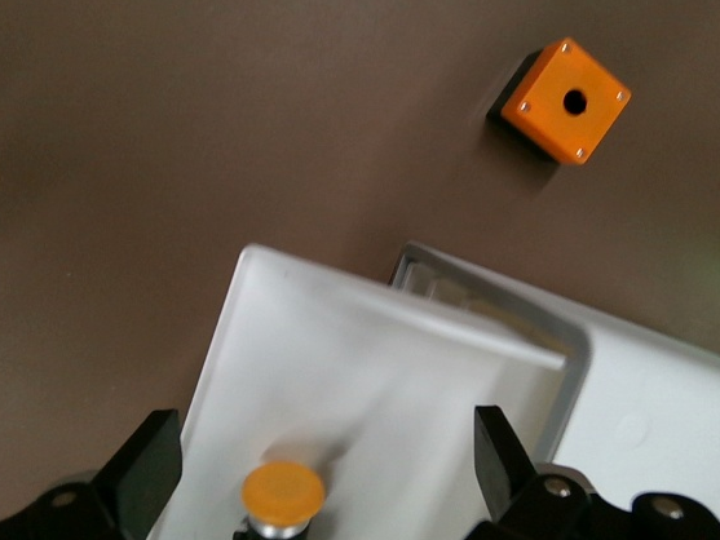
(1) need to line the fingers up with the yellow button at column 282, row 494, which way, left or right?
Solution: left
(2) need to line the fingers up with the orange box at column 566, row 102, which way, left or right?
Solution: right
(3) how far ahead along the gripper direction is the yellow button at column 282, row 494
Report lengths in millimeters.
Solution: 61 millimeters
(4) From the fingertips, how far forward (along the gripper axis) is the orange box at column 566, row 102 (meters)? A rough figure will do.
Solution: 0.27 meters
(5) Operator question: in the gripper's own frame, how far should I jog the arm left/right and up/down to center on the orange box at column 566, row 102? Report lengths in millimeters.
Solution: 187 millimeters to the right; 140 millimeters up
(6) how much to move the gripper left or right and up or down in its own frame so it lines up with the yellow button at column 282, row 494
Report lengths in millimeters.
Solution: 25 millimeters to the left; 69 millimeters down
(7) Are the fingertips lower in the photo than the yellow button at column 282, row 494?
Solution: no
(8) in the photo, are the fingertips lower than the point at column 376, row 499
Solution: no
